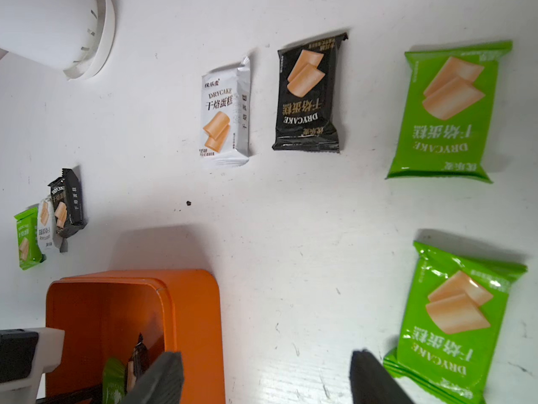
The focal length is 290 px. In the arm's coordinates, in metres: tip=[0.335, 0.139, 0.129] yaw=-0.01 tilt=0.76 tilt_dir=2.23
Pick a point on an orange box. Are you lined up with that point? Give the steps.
Orange box: pixel (102, 307)
Spot straight below the gripper: (351, 299)
Gap right in the picture ≈ -0.287 m
Gap up in the picture ≈ -0.039 m
Picture right, in the arm's axes = (cos(yaw), sin(yaw)) = (cos(-0.01), sin(-0.01)) = (1.000, -0.010)
Picture up, in the arm's axes = (-sin(yaw), cos(yaw)) = (0.010, 1.000)
Move = gap right × picture right + gap up × picture up = -0.287 × (1.000, -0.010) + (-0.039) × (0.010, 1.000) = (-0.287, -0.036) m
Goal = tip + move = (0.335, 0.139) + (-0.287, -0.036) = (0.048, 0.103) m
Distance to move = √((-0.287)² + (-0.036)²) = 0.289 m
Lined up (within 0.02 m)? 0.289 ≥ 0.02, so no
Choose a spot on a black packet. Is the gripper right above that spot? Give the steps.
Black packet: pixel (306, 130)
Spot straight below the gripper: (351, 299)
Gap right in the picture ≈ -0.025 m
Gap up in the picture ≈ 0.111 m
Picture right, in the arm's axes = (cos(yaw), sin(yaw)) = (cos(-0.01), sin(-0.01)) = (1.000, -0.010)
Picture up, in the arm's axes = (-sin(yaw), cos(yaw)) = (0.010, 1.000)
Move = gap right × picture right + gap up × picture up = -0.025 × (1.000, -0.010) + 0.111 × (0.010, 1.000) = (-0.024, 0.111) m
Goal = tip + move = (0.335, 0.139) + (-0.024, 0.111) = (0.311, 0.250) m
Distance to move = √((-0.024)² + 0.111²) = 0.114 m
Lined up (within 0.02 m)? 0.114 ≥ 0.02, so no
